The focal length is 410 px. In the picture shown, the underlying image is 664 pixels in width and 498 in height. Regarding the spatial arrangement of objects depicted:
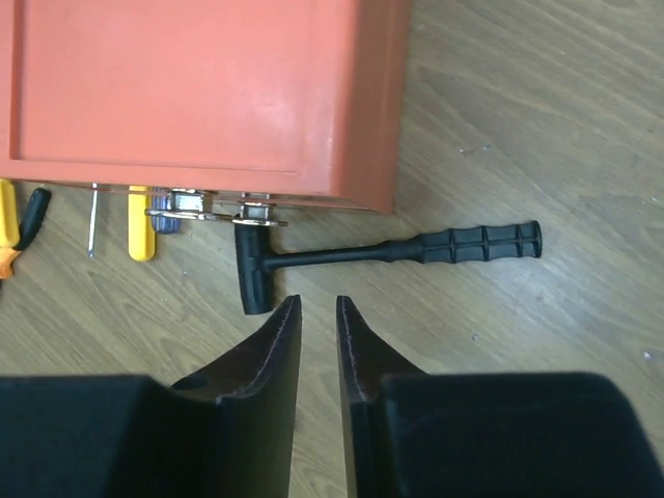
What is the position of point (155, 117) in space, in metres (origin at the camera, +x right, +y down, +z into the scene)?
(-0.069, -0.051, 0.156)

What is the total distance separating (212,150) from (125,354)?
0.265 m

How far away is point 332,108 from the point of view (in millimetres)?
138

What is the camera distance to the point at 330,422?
0.979ft

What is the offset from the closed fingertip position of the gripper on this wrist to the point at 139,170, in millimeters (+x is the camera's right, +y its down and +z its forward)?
(-70, -51, 8)

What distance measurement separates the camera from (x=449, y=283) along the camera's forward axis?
273mm

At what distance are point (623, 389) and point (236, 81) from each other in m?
0.279

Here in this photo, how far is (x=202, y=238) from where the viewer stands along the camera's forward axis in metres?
0.319

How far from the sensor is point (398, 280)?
281 mm

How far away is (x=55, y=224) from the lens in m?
0.356

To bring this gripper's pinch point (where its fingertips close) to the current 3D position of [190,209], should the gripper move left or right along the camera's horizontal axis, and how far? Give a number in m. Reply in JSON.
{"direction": "left", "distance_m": 0.065}

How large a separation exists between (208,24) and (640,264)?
267mm

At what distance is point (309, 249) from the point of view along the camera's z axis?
0.297 meters

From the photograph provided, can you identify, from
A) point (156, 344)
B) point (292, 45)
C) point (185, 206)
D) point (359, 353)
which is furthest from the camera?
point (156, 344)

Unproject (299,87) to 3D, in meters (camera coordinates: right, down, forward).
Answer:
(-0.012, -0.057, 0.141)

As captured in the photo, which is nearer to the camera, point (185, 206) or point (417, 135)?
point (185, 206)

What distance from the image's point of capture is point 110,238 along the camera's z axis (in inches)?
13.45

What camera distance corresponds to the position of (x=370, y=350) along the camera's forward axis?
3.67 inches

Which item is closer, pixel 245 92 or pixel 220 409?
pixel 220 409

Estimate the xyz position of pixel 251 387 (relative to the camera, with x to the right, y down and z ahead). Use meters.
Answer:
(-0.014, 0.023, 0.070)

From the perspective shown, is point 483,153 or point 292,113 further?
point 483,153

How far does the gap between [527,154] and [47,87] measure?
0.258 m

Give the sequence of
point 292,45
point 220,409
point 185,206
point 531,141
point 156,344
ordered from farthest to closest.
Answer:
point 156,344 → point 531,141 → point 185,206 → point 292,45 → point 220,409

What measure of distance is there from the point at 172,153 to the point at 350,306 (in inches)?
3.51

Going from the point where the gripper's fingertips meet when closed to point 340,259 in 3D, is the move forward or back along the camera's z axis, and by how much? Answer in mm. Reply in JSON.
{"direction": "forward", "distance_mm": 131}

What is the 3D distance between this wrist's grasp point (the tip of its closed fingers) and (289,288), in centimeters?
15.6

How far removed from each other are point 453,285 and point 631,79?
6.41 inches
